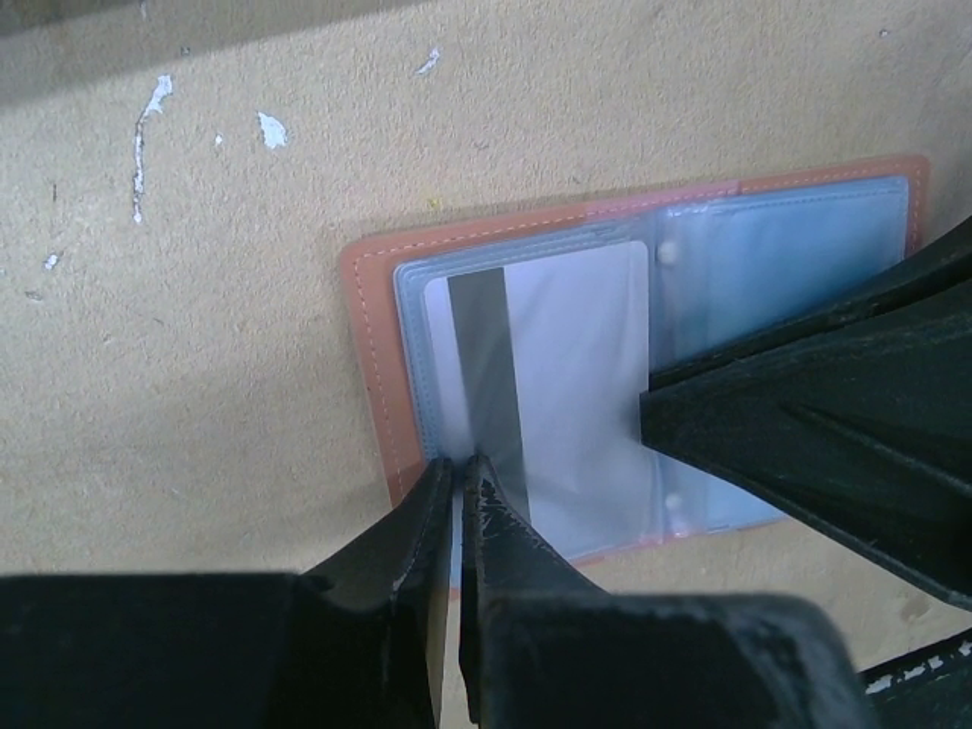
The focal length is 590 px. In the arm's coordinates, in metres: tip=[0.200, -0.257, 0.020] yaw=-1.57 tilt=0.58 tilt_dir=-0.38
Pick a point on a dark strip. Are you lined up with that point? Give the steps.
Dark strip: pixel (480, 315)
Where the gripper would land: (453, 453)
Error right in the picture ≈ 0.006 m
Error up in the picture ≈ 0.038 m
Picture right, in the arm's axes = (cos(yaw), sin(yaw)) = (cos(-1.57), sin(-1.57)) = (0.001, -1.000)
Picture up, in the arm's axes = (-sin(yaw), cos(yaw)) = (1.000, 0.001)
Move = error right × picture right + error up × picture up = 0.006 × (0.001, -1.000) + 0.038 × (1.000, 0.001) = (0.038, -0.006) m
Goal = tip + move = (0.200, -0.257) + (0.038, -0.006) = (0.238, -0.263) m
Length of the move = √(0.038² + (-0.006)²) = 0.038 m
Lined up (within 0.02 m)? 0.038 ≥ 0.02, so no
